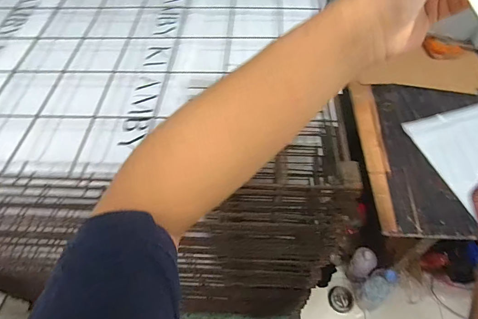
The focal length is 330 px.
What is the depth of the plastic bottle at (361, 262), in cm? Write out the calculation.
Opposite edges: (370, 249), (352, 281)
Real span ≈ 14.4 cm
Span in the image = √((370 − 352)² + (281 − 249)²) = 37 px
Distance = focal length × real span / span in the image = 330 × 14.4 / 37 = 128.4 cm
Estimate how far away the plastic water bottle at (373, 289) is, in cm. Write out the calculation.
Opposite edges: (357, 304), (397, 273)
Real span ≈ 18.5 cm
Span in the image = √((397 − 357)² + (304 − 273)²) = 51 px
Distance = focal length × real span / span in the image = 330 × 18.5 / 51 = 119.7 cm
